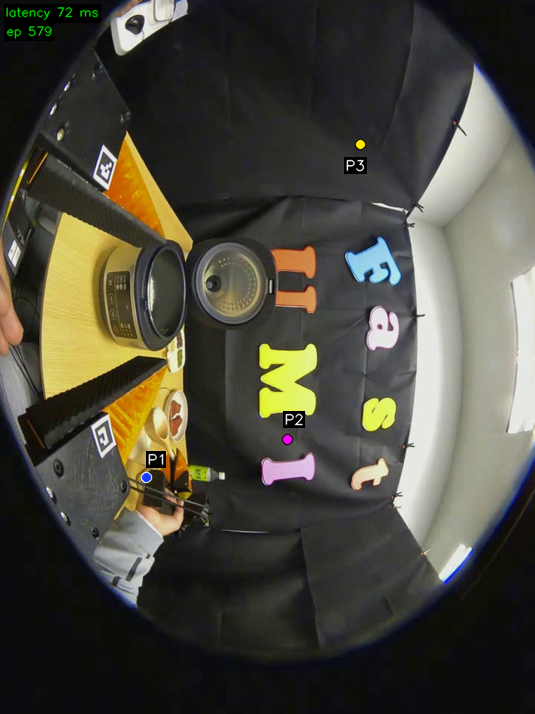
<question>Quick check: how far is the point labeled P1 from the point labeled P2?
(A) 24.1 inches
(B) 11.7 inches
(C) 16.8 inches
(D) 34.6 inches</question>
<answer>D</answer>
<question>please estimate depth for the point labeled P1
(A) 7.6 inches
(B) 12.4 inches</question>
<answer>B</answer>
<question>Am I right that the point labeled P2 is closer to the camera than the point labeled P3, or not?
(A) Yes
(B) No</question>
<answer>B</answer>
